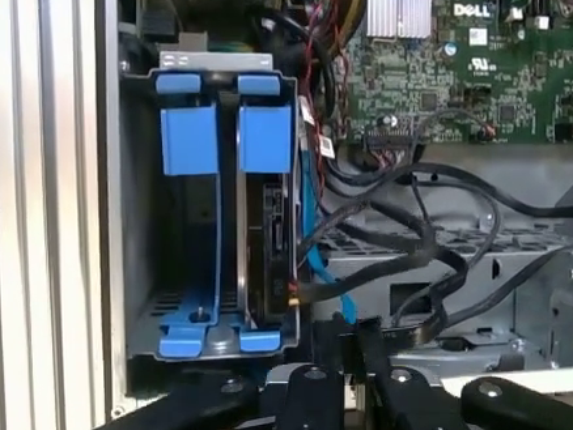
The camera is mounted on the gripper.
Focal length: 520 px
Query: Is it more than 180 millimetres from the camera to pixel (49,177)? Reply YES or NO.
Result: YES
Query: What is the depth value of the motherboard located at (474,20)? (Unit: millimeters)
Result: 348 millimetres
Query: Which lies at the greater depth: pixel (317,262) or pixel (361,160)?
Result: pixel (361,160)
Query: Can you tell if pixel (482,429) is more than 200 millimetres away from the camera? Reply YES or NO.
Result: NO
